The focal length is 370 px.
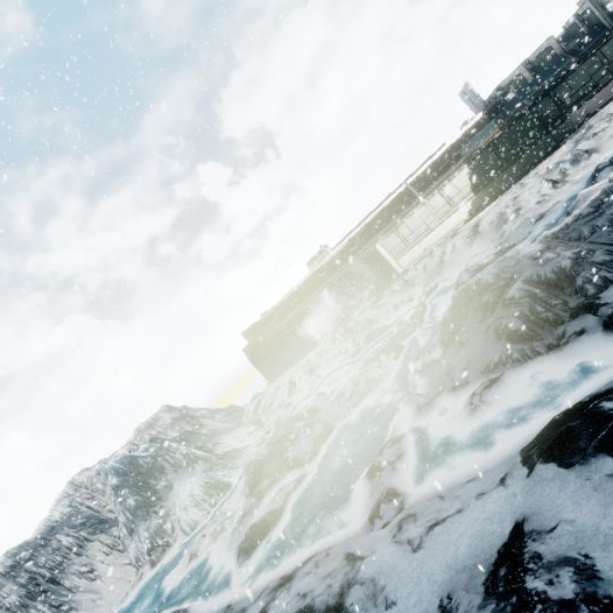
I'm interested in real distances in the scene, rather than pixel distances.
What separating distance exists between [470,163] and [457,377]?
1845cm

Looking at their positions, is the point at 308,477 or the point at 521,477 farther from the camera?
the point at 308,477

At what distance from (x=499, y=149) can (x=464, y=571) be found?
965 inches

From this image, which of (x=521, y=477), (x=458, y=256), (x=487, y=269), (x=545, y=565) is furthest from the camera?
(x=458, y=256)

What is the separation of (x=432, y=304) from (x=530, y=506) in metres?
14.7

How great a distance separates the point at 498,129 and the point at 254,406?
24.1 m

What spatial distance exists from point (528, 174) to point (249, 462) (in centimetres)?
2271

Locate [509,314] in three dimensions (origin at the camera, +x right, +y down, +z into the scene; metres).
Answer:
(5.19, 0.23, 9.92)

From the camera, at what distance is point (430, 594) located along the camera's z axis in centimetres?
515

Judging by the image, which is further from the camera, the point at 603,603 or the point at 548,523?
the point at 548,523

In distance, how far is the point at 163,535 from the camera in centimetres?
1755

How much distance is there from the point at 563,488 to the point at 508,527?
903 millimetres

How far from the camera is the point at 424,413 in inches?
408

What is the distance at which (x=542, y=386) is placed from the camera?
8.18m

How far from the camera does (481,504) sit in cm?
604

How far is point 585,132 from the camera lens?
2045 cm

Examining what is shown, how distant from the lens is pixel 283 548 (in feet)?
33.3

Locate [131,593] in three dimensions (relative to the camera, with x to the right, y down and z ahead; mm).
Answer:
(-7804, 12782, 15358)

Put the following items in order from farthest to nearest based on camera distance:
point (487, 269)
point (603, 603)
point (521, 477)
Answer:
point (487, 269) > point (521, 477) > point (603, 603)

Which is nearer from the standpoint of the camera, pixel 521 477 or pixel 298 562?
pixel 521 477

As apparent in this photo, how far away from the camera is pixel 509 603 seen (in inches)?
161

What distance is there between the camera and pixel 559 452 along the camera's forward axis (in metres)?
5.61

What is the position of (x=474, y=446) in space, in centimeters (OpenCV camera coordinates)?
(362, 306, 813)
